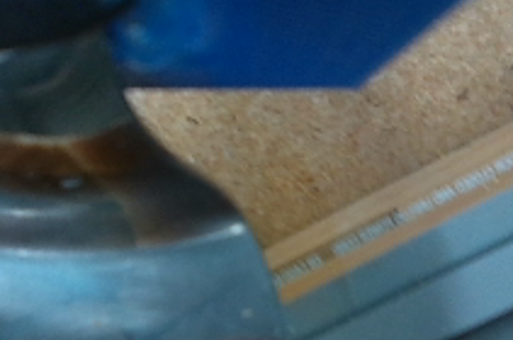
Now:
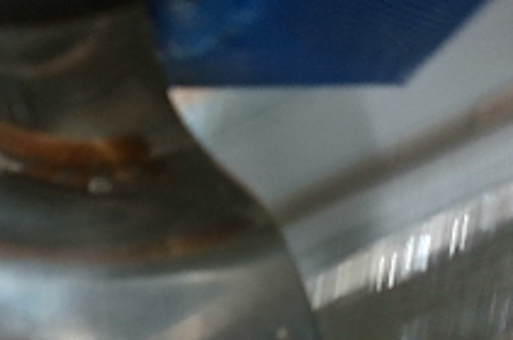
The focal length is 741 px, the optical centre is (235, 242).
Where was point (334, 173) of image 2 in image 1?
out of view
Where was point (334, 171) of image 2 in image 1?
out of view
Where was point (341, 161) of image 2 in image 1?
out of view
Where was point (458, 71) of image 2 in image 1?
out of view
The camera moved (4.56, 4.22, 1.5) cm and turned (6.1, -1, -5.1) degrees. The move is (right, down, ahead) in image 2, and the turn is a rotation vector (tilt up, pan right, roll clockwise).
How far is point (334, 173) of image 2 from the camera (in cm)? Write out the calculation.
Match in image 1: out of view, so can't triangulate
Estimated depth ≈ 13.3 cm
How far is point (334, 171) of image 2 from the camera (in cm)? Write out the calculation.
Match in image 1: out of view, so can't triangulate
Estimated depth ≈ 13.3 cm
